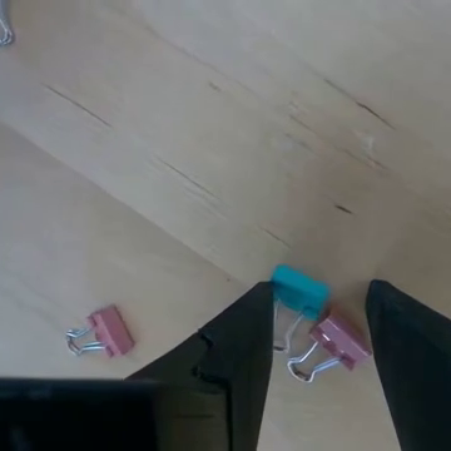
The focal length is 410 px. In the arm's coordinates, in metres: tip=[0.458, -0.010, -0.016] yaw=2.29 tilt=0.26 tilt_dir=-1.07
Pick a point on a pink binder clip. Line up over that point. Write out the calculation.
Pink binder clip: pixel (340, 341)
Going straight down, the gripper lands at: (324, 300)
Gap right in the picture: about 0.007 m
Gap up in the picture: about -0.003 m
Picture right, in the arm's axes = (cos(yaw), sin(yaw)) = (cos(2.29), sin(2.29)) = (-0.659, 0.752)
Picture up, in the arm's axes = (-sin(yaw), cos(yaw)) = (-0.752, -0.659)
Move = gap right * picture right + gap up * picture up = 0.007 * (-0.659, 0.752) + (-0.003) * (-0.752, -0.659) = (-0.002, 0.007) m
New position = tip + move = (0.458, -0.010) + (-0.002, 0.007) = (0.456, -0.003) m
Length of the move = sqrt((-0.002)^2 + 0.007^2) = 0.007 m
Lined up to begin with (within 0.02 m)? 0.007 < 0.02, so yes
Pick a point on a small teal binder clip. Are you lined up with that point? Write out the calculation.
Small teal binder clip: pixel (300, 291)
Going straight down, the gripper lands at: (324, 300)
Gap right in the picture: about -0.003 m
Gap up in the picture: about 0.009 m
Picture right, in the arm's axes = (cos(yaw), sin(yaw)) = (cos(2.29), sin(2.29)) = (-0.659, 0.752)
Picture up, in the arm's axes = (-sin(yaw), cos(yaw)) = (-0.752, -0.659)
Move = gap right * picture right + gap up * picture up = -0.003 * (-0.659, 0.752) + 0.009 * (-0.752, -0.659) = (-0.005, -0.008) m
New position = tip + move = (0.458, -0.010) + (-0.005, -0.008) = (0.453, -0.018) m
Length of the move = sqrt((-0.005)^2 + (-0.008)^2) = 0.009 m
Lined up (within 0.02 m)? 0.009 < 0.02, so yes
